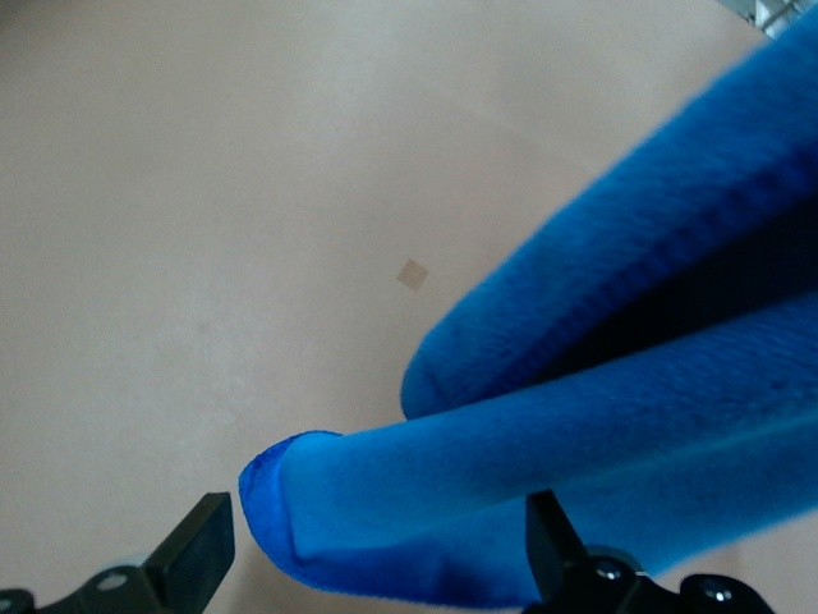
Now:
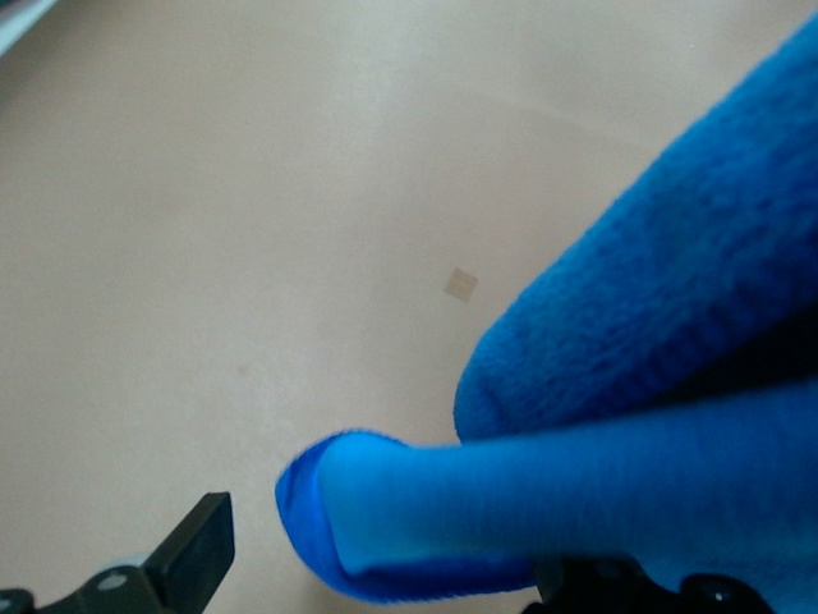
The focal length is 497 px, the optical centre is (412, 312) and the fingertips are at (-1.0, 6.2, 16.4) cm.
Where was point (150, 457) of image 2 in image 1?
[107, 397]
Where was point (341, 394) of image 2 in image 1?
[293, 360]
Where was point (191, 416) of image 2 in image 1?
[149, 364]
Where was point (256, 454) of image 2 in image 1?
[208, 405]
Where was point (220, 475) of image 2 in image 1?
[172, 421]
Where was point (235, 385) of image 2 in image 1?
[195, 341]
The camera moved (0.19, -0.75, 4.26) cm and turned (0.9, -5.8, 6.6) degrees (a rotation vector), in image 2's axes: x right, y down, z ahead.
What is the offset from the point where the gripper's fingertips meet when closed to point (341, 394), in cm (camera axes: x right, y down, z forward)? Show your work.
Match in image 1: (293, 360)
Lens distortion: small
With the camera's turn undone = (293, 360) rotated by (-0.9, 5.8, -6.6) degrees = (351, 377)
Disparity in y = 377 - 394 = -17 px
Pixels from centre = 377 - 312 = 65 px
Depth = (focal length * move down - pixels from centre * move ahead) / disparity = (497 * (-0.75) - 65 * 4.26) / (-17) = (-372.75 - 276.9) / (-17) = -649.65 / (-17) = 38.2 cm
Right of the camera = (x - centre x) * depth / focal length = (341 - 412) * 38.2 / 497 = -5.5 cm
Down from the camera = (y - centre y) * depth / focal length = (394 - 312) * 38.2 / 497 = 6.3 cm
Offset = (right, down, depth) - fingertips = (-5.5, 6.3, 38.2) - (-1.0, 6.2, 16.4) = (-4.5, 0.1, 21.8) cm
Is that point where the fingertips would close? no
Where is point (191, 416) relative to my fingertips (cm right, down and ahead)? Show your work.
Match in image 1: (149, 364)
Lens distortion: small
With the camera's turn undone = (149, 364) rotated by (-0.9, 5.8, -6.6) degrees = (217, 395)
Disparity in x = 217 - 191 = 26 px
Pixels from centre = 217 - 412 = -195 px
Depth = (focal length * move right - pixels from centre * move ahead) / disparity = (497 * 0.19 - (-195) * 4.26) / 26 = (94.43 - (-830.7)) / 26 = 925.13 / 26 = 35.6 cm
Right of the camera: about -16.0 cm
Down from the camera: about 7.5 cm
Offset = (right, down, depth) - fingertips = (-16.0, 7.5, 35.6) - (-1.0, 6.2, 16.4) = (-15.0, 1.3, 19.2) cm
Is that point where the fingertips would close? no
